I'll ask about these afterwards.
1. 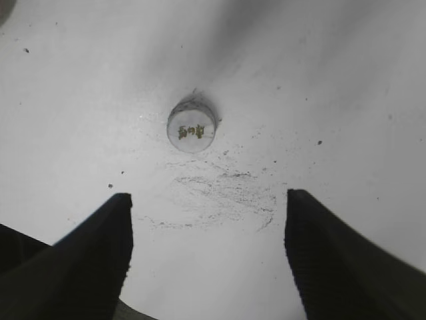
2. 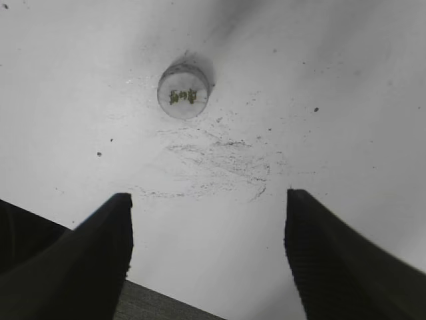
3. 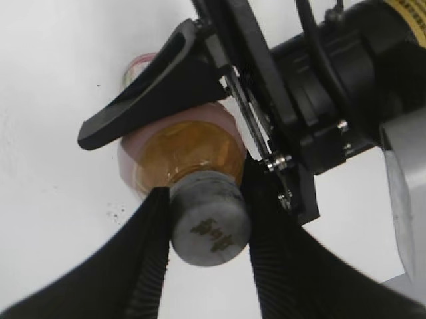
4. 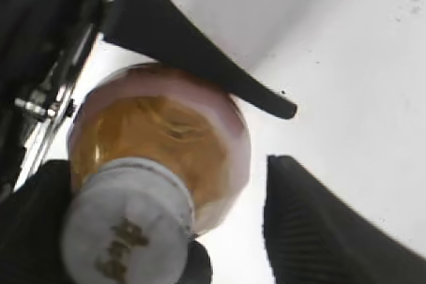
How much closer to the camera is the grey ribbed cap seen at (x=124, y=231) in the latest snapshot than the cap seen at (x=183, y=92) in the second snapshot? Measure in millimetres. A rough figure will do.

85

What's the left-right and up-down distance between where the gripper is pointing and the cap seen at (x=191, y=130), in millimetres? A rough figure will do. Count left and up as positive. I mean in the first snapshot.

+10, +3

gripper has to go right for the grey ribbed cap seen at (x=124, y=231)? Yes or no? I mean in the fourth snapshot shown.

No

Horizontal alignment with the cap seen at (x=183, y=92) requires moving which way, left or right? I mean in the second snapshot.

left

